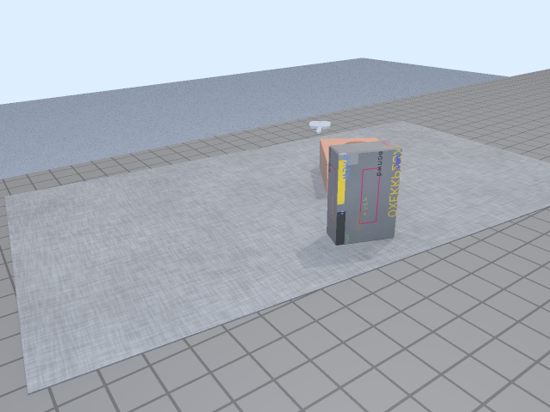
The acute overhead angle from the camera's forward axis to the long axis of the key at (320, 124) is 9°.
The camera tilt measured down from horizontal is 24°.
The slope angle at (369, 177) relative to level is 90°.
